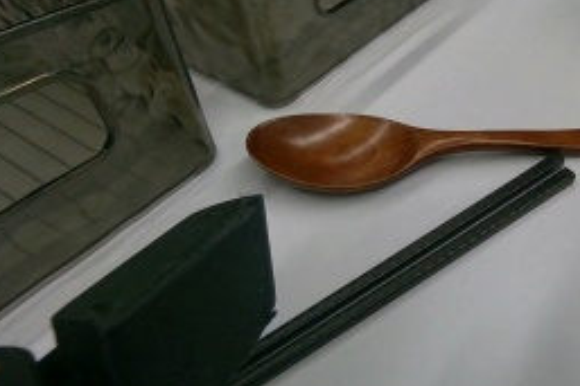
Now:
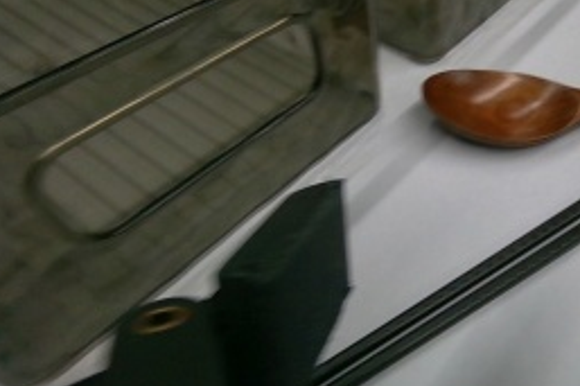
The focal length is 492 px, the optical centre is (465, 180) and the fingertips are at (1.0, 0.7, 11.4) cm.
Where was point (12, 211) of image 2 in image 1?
out of view
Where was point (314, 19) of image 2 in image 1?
[89, 74]
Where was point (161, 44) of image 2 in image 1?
out of view
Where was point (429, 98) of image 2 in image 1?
[255, 146]
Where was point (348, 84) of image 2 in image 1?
[175, 134]
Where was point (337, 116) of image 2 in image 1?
[162, 168]
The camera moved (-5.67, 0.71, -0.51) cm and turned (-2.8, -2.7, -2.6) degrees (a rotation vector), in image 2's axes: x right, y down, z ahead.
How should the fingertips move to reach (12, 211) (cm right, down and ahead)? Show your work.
Match in image 1: out of view, so can't triangulate
Estimated depth ≈ 10.5 cm
Right of the camera = (x − centre x) × depth ÷ focal length = (12 − 465) × 10.5 ÷ 492 = -9.7 cm
Down from the camera = (y − centre y) × depth ÷ focal length = (211 − 180) × 10.5 ÷ 492 = 0.7 cm
From the fingertips = (right, down, depth) − fingertips = (-9.7, 0.7, 10.5) − (1.0, 0.7, 11.4) = (-10.7, 0.0, -0.9) cm
Between the fingers? no
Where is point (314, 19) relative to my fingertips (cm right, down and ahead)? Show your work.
Match in image 1: (89, 74)
Lens distortion: small
Without the rotation = (89, 74) rotated by (2.8, 2.7, 2.6) degrees = (126, 36)
Parallax in x = 126 − 314 = -188 px
Pixels from centre = 126 − 465 = -339 px
Depth = (focal length × move right − pixels from centre × move ahead) ÷ parallax = (492 × (-5.67) − (-339) × (-0.51)) ÷ (-188) = (-2789.64 − 172.89) ÷ (-188) = -2962.53 ÷ (-188) = 15.8 cm
Right of the camera = (x − centre x) × depth ÷ focal length = (314 − 465) × 15.8 ÷ 492 = -4.8 cm
Down from the camera = (y − centre y) × depth ÷ focal length = (19 − 180) × 15.8 ÷ 492 = -5.2 cm
From the fingertips = (right, down, depth) − fingertips = (-4.8, -5.2, 15.8) − (1.0, 0.7, 11.4) = (-5.8, -5.9, 4.4) cm
Between the fingers? no
